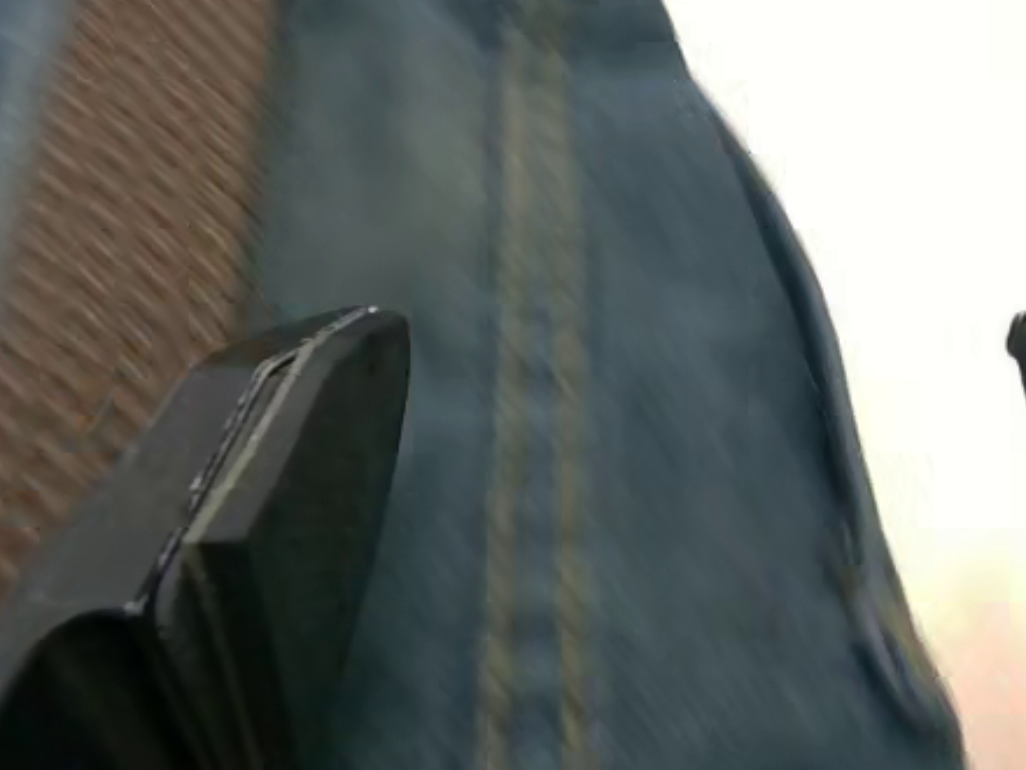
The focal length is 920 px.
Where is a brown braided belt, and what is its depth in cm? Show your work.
Location: (127, 253)
Edge pixels: (13, 239), (242, 304)
Size in the image = sqrt((242 - 13)^2 + (304 - 239)^2) = 238 px
True size ≈ 3.2 cm
Depth = focal length * true size / size in the image = 920 * 3.2 / 238 = 12.4 cm
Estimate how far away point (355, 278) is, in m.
0.133
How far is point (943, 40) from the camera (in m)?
0.210
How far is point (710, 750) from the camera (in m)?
0.101
